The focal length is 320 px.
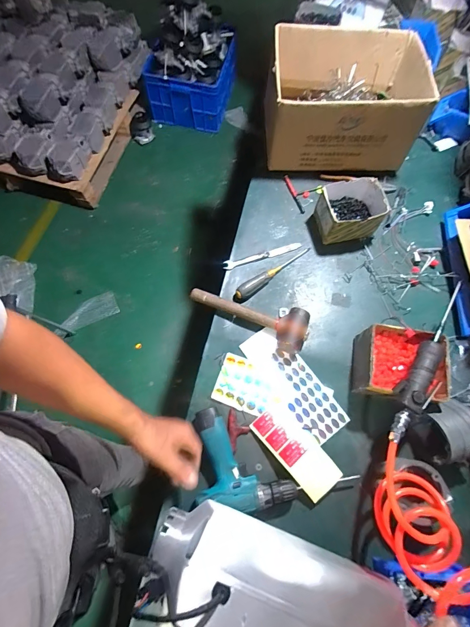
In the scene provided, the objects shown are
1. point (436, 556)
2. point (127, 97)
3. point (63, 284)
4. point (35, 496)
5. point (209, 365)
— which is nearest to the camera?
point (35, 496)

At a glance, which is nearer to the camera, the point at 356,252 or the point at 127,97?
the point at 356,252

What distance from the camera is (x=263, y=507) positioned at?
569 mm

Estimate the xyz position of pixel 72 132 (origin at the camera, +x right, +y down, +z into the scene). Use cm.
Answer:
(-82.7, -91.7, 160.8)

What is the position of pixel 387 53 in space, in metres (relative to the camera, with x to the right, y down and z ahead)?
(0.415, -0.705, 0.860)

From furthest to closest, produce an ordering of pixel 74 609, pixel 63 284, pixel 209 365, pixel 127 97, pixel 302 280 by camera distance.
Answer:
pixel 127 97, pixel 63 284, pixel 302 280, pixel 209 365, pixel 74 609

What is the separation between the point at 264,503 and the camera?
0.57 metres

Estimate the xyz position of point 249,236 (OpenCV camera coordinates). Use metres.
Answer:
(0.038, -0.201, 0.823)

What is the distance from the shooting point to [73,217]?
1662 mm

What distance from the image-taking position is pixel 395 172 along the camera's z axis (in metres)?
0.91

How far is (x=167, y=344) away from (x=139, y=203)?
2.711 ft

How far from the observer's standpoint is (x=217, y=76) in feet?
5.53

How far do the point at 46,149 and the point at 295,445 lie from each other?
5.817 feet

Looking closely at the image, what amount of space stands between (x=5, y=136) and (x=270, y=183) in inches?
57.54

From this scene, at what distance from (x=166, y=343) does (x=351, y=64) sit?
1187mm

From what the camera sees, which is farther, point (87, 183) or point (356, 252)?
point (87, 183)

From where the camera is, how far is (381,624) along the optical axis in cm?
40.6

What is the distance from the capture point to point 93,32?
163.2 centimetres

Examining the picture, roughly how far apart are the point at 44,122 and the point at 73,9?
2.441 feet

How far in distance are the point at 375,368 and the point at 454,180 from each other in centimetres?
65.5

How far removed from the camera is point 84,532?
0.42 metres

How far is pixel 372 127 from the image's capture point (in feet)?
2.53

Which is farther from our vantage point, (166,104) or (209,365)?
(166,104)
